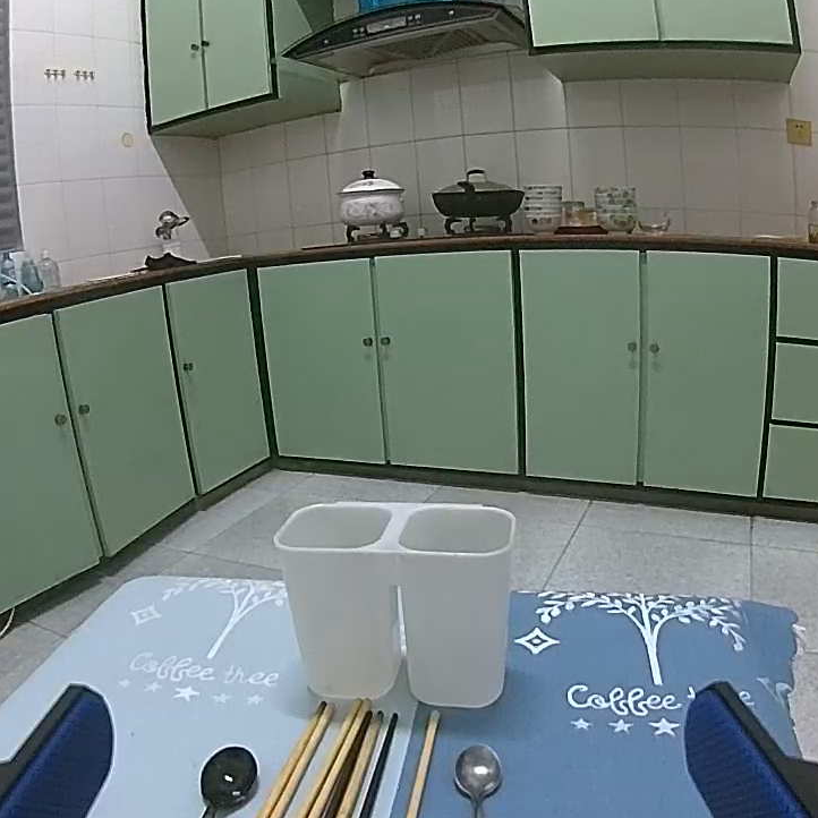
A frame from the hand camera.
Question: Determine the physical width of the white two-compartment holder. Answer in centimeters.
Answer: 14.1

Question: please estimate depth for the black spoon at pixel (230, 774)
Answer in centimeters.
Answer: 39.4

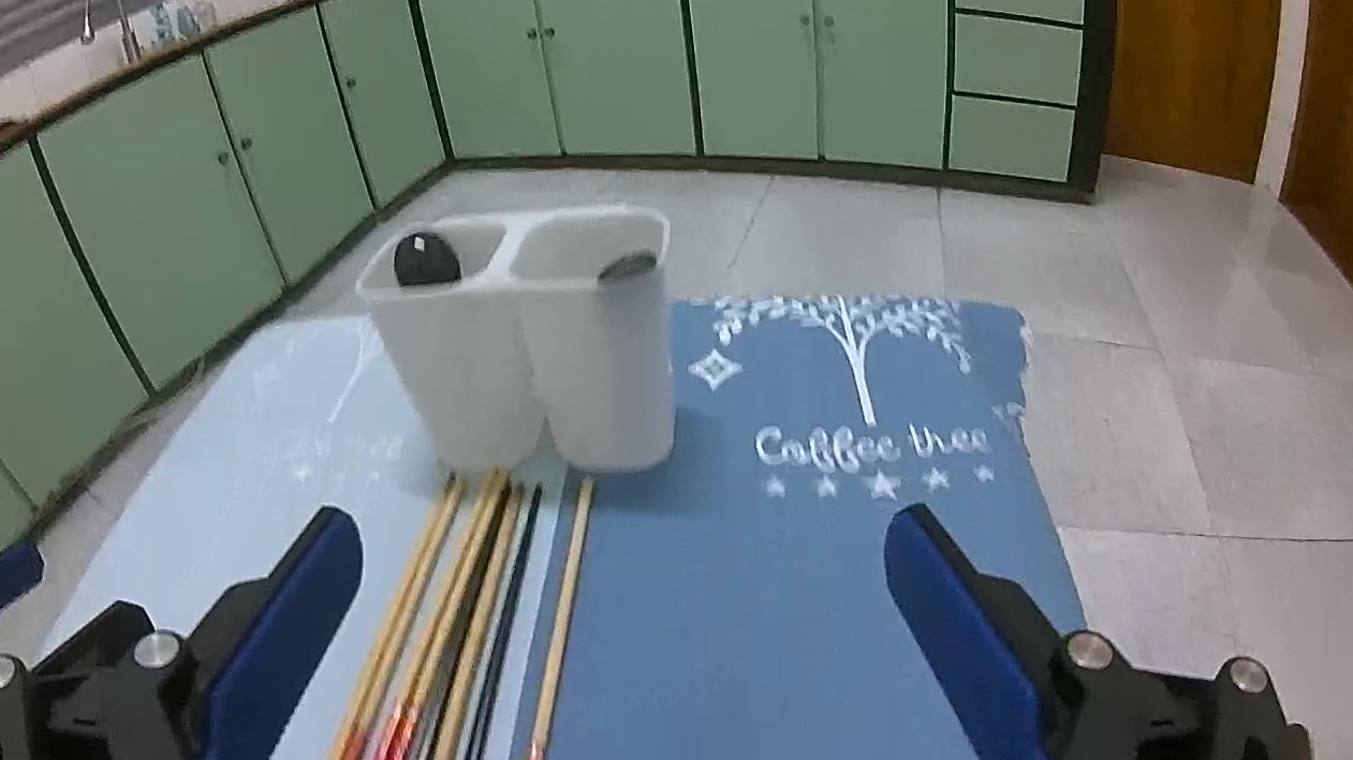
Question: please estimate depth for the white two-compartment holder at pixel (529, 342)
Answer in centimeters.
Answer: 30.6

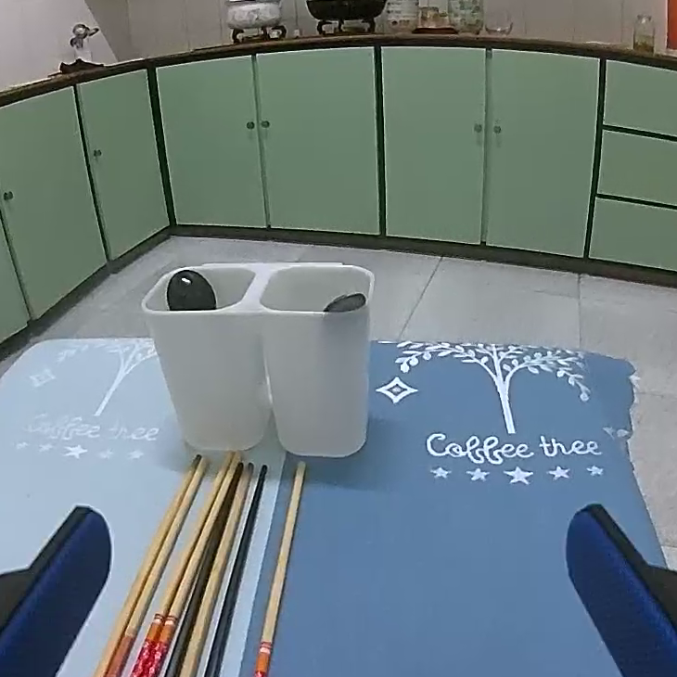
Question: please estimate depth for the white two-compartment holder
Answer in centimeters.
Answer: 36.5

